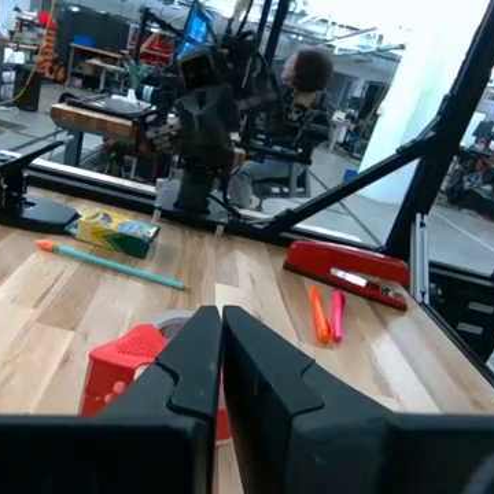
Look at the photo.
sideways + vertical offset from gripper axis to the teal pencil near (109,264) 10.5 centimeters to the left, 14.3 centimeters down.
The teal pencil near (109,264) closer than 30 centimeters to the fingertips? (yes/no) No.
